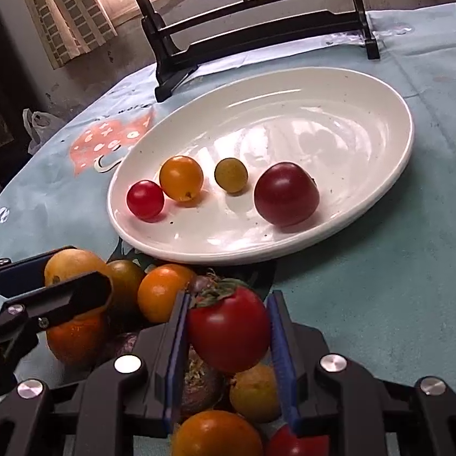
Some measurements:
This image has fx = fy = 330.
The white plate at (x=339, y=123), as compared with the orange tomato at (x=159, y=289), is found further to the right in the image.
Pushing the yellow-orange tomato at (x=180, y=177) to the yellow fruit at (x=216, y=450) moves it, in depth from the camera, closer
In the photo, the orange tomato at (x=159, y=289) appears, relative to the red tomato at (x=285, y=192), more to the left.
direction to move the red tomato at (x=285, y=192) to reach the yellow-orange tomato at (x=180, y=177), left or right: left
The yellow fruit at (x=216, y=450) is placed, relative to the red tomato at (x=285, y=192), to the left in this shot.
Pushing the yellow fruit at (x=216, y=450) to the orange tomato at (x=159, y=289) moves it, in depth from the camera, farther
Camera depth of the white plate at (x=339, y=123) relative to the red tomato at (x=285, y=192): farther.
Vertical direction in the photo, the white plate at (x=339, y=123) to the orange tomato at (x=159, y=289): down.
